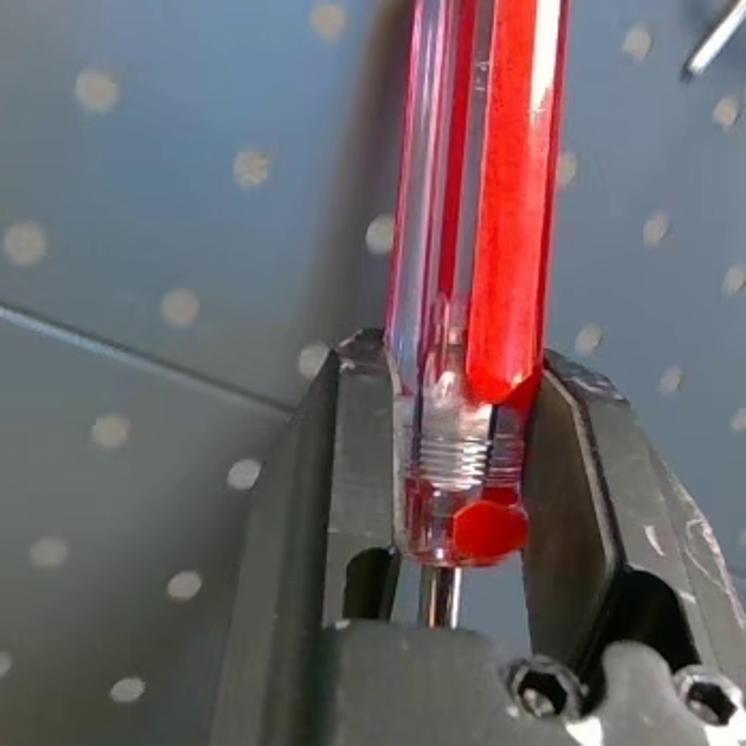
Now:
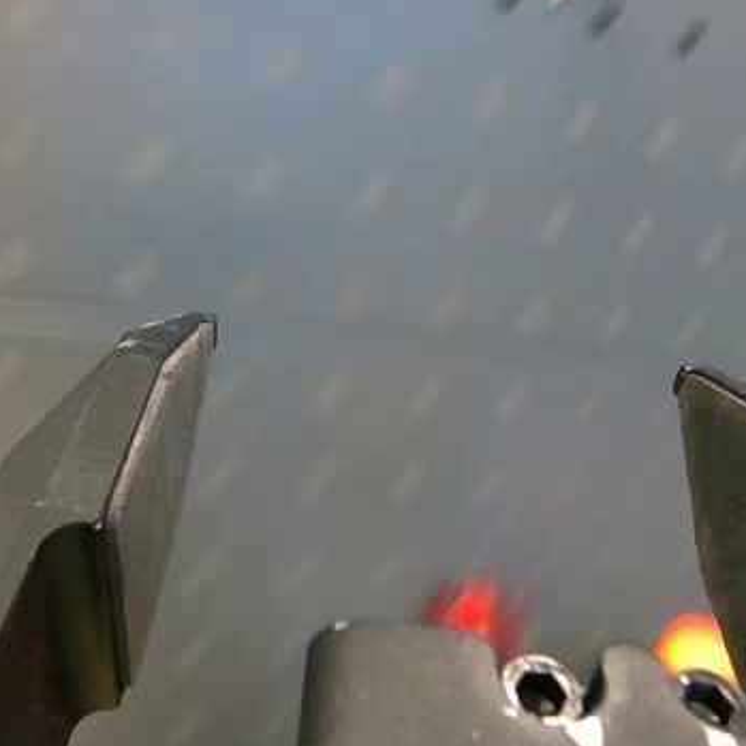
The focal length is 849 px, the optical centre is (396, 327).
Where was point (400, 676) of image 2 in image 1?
on the gripper
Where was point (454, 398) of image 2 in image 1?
hidden
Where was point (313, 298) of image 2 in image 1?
[221, 342]
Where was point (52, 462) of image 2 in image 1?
on the gripper
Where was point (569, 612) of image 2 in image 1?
out of view
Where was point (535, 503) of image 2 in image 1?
hidden
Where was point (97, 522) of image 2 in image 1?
on the gripper
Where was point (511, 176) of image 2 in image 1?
hidden
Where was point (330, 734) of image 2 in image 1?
on the gripper
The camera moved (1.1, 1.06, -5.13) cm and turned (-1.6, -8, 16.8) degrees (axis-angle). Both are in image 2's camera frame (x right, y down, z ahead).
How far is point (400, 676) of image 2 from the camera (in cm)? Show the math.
In image 1: it moves with the camera, so can't triangulate
Depth by eye ≈ 6.3 cm
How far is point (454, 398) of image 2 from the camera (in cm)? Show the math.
In image 1: hidden, so can't triangulate
Depth by eye ≈ 21.0 cm
